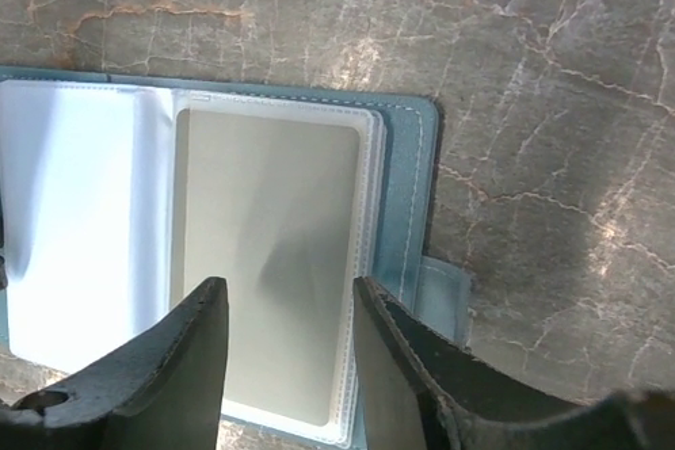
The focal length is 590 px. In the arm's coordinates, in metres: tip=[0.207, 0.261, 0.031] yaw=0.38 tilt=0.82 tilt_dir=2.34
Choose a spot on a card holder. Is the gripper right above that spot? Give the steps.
Card holder: pixel (408, 185)
Spot straight below the gripper: (316, 273)
Offset right in the image: about 0.025 m
Offset up in the image: about 0.025 m
Image right, in the arm's axes = (cos(yaw), sin(yaw)) = (cos(0.38), sin(0.38)) = (0.929, 0.371)
Image up, in the arm's axes = (-sin(yaw), cos(yaw)) = (-0.371, 0.929)
Move = offset right * image right + offset up * image up = 0.025 * (0.929, 0.371) + 0.025 * (-0.371, 0.929) = (0.014, 0.033) m
New position = tip + move = (0.207, 0.261) + (0.014, 0.033) = (0.221, 0.294) m
Distance to move = sqrt(0.014^2 + 0.033^2) = 0.036 m
Lined up (within 0.02 m)? 0.036 >= 0.02, so no
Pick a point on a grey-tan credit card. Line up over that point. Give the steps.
Grey-tan credit card: pixel (266, 206)
Spot straight below the gripper: (316, 273)
Offset right in the image: about -0.015 m
Offset up in the image: about 0.019 m
Image right, in the arm's axes = (cos(yaw), sin(yaw)) = (cos(0.38), sin(0.38)) = (0.929, 0.371)
Image up, in the arm's axes = (-sin(yaw), cos(yaw)) = (-0.371, 0.929)
Move = offset right * image right + offset up * image up = -0.015 * (0.929, 0.371) + 0.019 * (-0.371, 0.929) = (-0.021, 0.012) m
New position = tip + move = (0.207, 0.261) + (-0.021, 0.012) = (0.186, 0.273) m
Distance to move = sqrt((-0.021)^2 + 0.012^2) = 0.024 m
Lined up before moving (within 0.02 m)? 0.024 >= 0.02, so no
